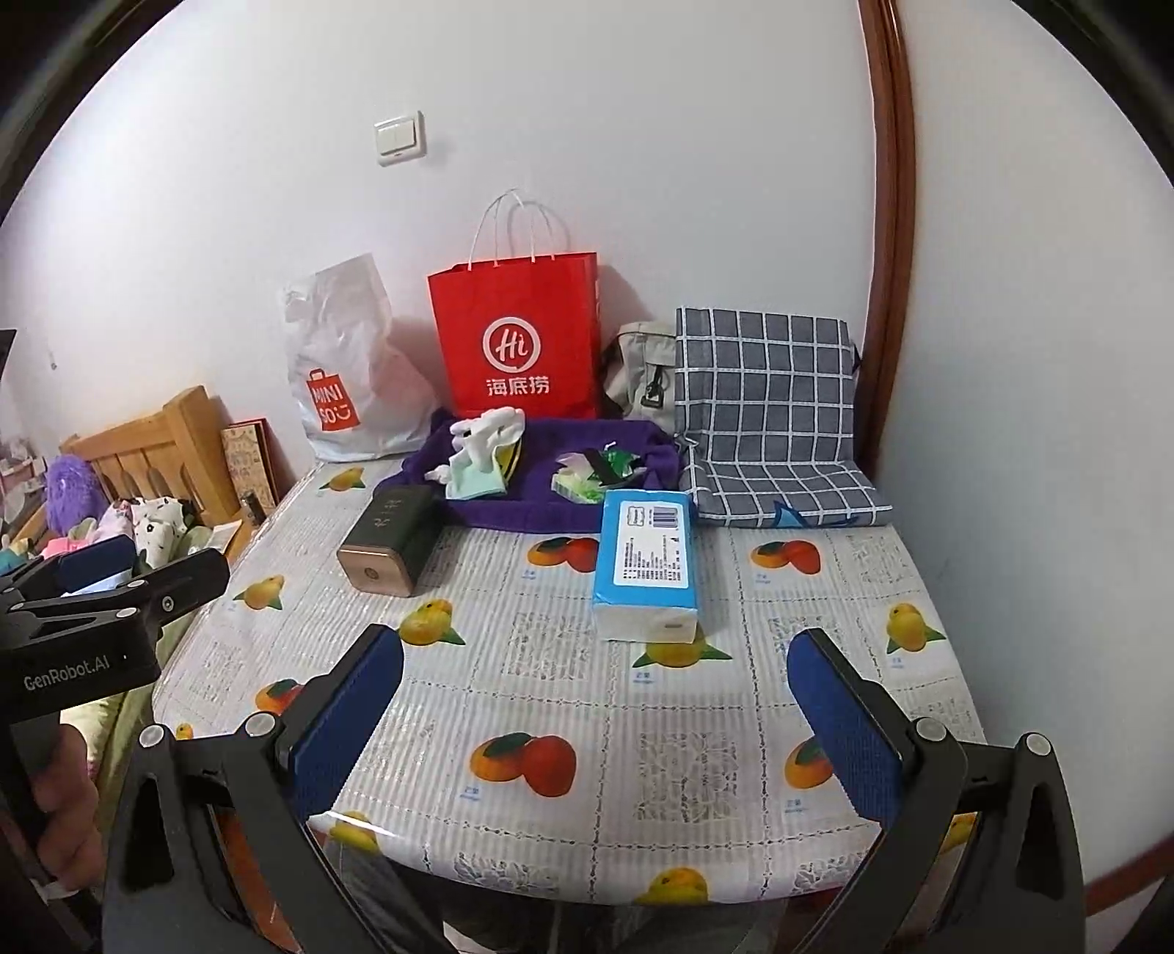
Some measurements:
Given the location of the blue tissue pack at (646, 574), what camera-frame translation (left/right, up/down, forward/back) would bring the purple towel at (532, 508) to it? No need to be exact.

right: 12 cm, then down: 6 cm, then back: 12 cm

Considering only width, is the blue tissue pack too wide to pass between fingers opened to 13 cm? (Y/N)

N

